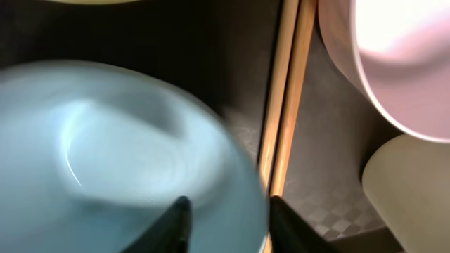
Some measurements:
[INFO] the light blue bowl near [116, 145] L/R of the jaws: left
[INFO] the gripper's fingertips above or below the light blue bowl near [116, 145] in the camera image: below
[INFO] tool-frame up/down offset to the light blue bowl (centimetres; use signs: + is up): 1.3
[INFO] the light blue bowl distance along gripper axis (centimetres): 2.8
